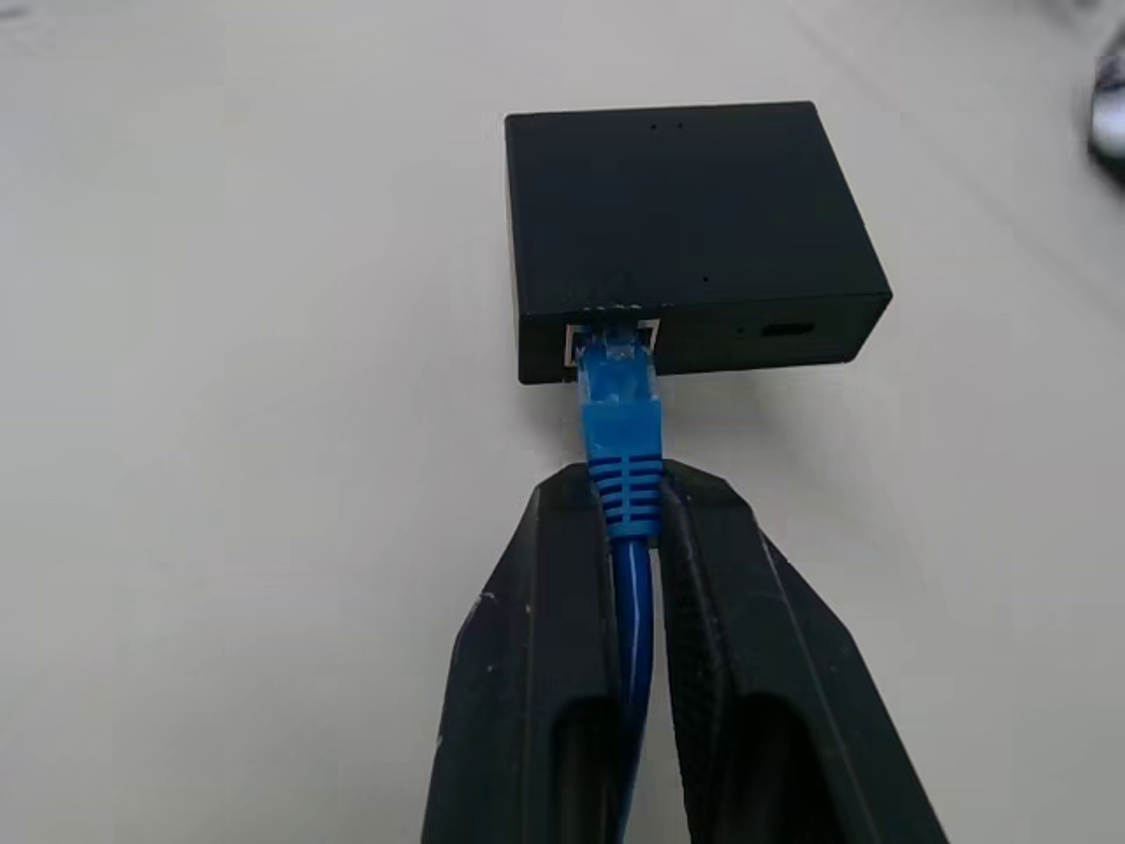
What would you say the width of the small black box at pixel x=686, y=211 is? 55mm
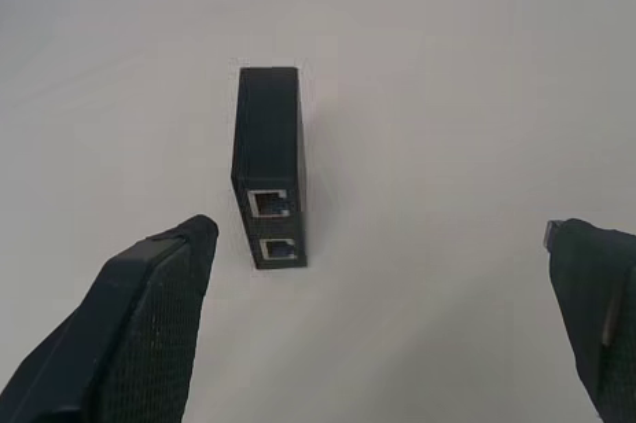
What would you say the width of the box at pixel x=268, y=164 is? 21mm
